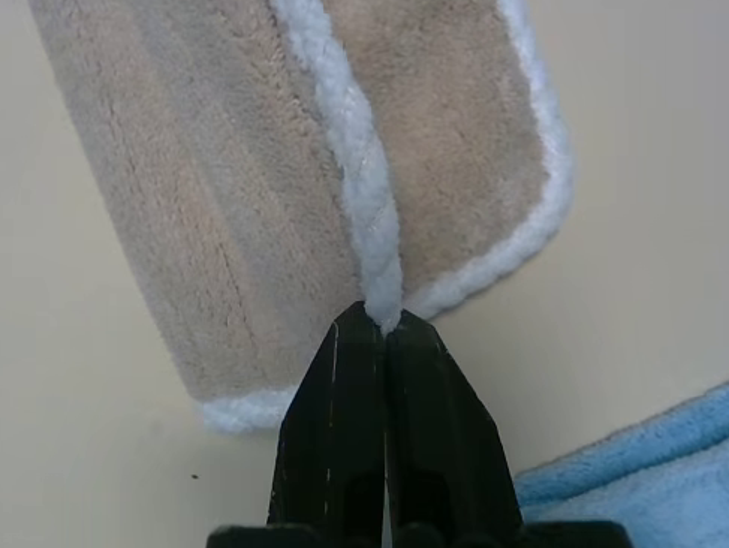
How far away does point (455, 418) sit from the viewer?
9.0 cm

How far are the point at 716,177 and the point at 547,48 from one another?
69mm

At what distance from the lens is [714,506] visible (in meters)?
0.164

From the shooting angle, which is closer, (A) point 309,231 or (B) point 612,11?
(A) point 309,231

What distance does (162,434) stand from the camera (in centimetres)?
14.8

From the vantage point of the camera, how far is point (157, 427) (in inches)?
5.82

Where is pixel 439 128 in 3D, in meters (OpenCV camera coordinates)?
(0.019, -0.038, 0.157)

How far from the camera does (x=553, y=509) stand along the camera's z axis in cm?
15.5

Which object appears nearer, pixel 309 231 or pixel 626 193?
pixel 309 231

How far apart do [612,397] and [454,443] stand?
107 mm

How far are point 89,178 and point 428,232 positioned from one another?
0.087 m

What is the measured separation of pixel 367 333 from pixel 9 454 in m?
0.097

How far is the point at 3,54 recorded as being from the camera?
0.452ft

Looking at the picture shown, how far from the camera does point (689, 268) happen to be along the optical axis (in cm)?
19.0

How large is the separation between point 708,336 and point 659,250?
0.029 m

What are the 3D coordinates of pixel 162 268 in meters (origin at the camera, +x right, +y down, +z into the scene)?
(-0.049, -0.001, 0.139)

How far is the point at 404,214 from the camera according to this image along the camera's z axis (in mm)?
148

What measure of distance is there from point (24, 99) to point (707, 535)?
0.209 m

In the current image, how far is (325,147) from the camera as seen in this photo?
5.17 inches

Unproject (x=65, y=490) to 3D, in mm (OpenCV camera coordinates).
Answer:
(-75, 54, 142)
